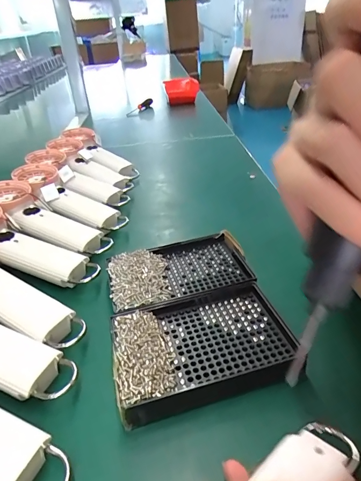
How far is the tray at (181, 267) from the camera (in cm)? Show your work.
Endpoints: (109, 286), (244, 257)
Actual span ≈ 13.9 cm
Apparent span = √((244 - 109)² + (286 - 257)²) = 138 px
Focal length ≈ 340 px
Depth = focal length · actual span / apparent span = 340 · 13.9 / 138 = 34.2 cm
